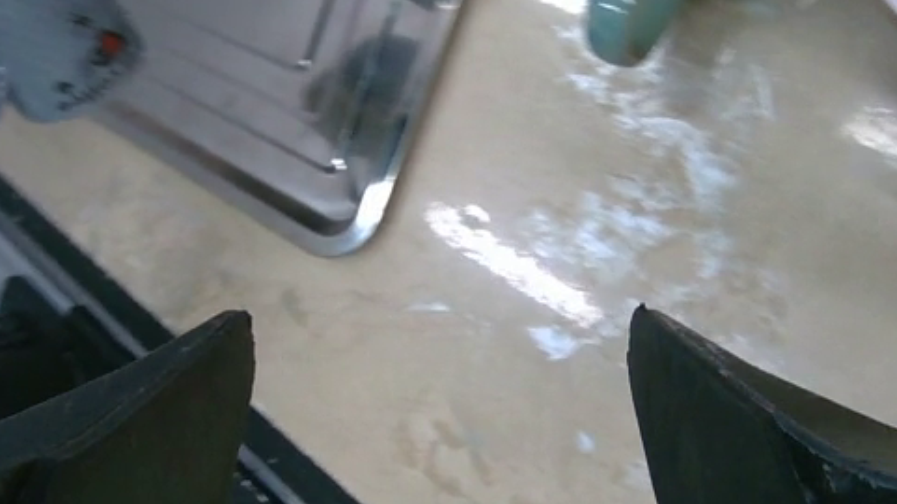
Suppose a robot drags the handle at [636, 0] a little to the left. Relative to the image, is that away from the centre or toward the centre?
toward the centre
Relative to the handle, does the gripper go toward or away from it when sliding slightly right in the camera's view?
toward
